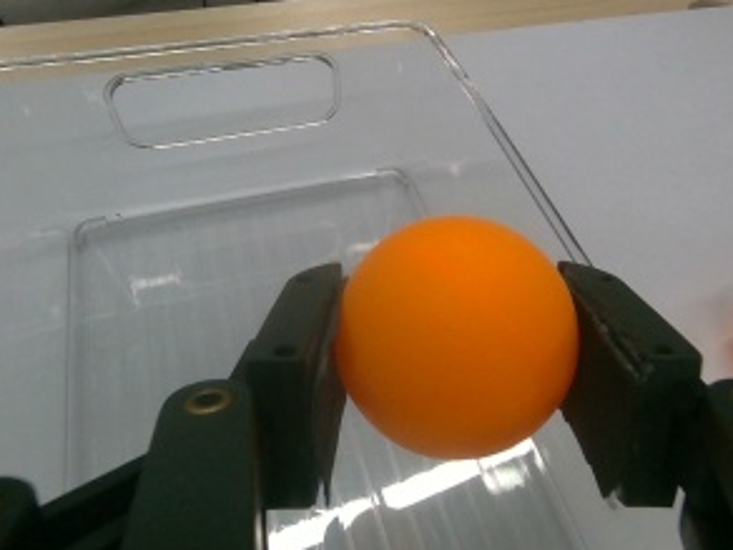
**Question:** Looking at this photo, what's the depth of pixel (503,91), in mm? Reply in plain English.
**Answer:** Pixel (503,91) is at a depth of 313 mm.

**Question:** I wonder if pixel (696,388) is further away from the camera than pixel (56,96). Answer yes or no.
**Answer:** no

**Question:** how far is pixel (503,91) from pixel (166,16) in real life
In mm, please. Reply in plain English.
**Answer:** The Euclidean distance from pixel (166,16) to pixel (503,91) measures 241 mm.

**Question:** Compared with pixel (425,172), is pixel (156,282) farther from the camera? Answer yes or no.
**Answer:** no

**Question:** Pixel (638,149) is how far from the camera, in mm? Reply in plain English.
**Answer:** From the lens, pixel (638,149) is about 289 mm away.

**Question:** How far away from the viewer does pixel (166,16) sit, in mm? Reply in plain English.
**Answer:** From the lens, pixel (166,16) is about 384 mm away.

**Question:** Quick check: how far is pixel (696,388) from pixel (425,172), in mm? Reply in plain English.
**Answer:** As the crow flies, pixel (696,388) to pixel (425,172) is 220 mm.

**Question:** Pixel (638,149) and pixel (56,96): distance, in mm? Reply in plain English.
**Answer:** The actual distance between pixel (638,149) and pixel (56,96) is close to 274 mm.

